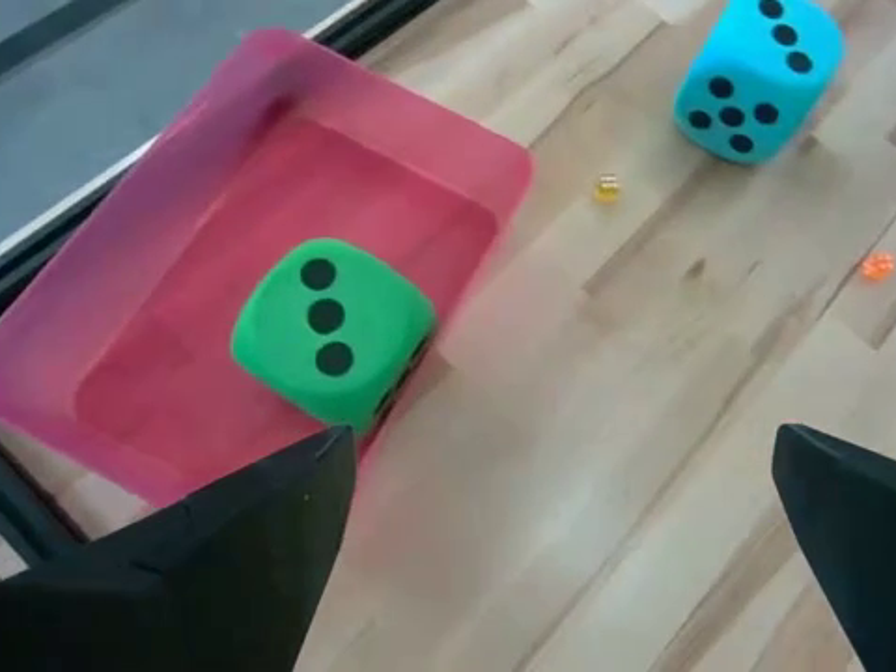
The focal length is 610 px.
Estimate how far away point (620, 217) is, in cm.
41.6
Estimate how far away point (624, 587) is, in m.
0.344
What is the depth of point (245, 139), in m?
0.384
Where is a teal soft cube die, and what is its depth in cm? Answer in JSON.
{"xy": [755, 75], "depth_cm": 36.9}
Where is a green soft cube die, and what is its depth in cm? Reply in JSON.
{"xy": [329, 333], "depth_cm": 28.4}
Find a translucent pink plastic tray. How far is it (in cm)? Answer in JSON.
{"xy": [191, 245], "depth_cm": 37.4}
